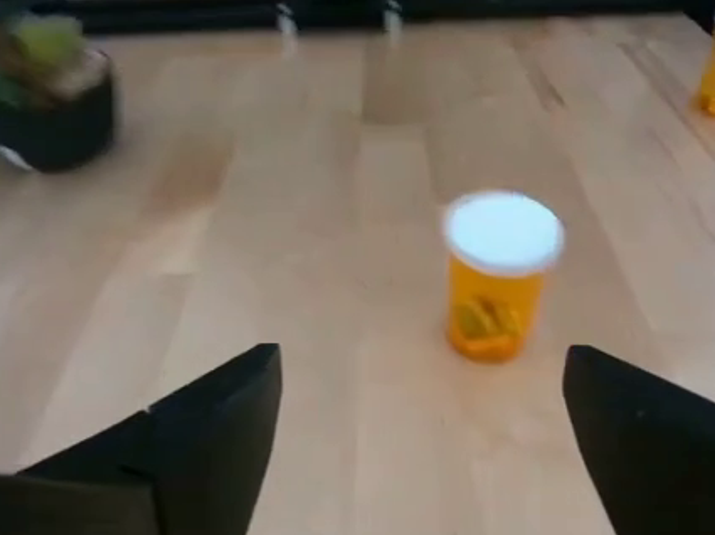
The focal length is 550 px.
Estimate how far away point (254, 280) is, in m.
0.295
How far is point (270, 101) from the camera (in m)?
0.443
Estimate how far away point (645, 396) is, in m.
0.080
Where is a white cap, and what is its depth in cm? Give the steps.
Location: (503, 229)
Endpoints: (444, 233), (562, 233)
Apparent size = 562 - 444 = 118 px
Actual size ≈ 4.5 cm
Distance = focal length × actual size / apparent size = 550 × 4.5 / 118 = 21.0 cm
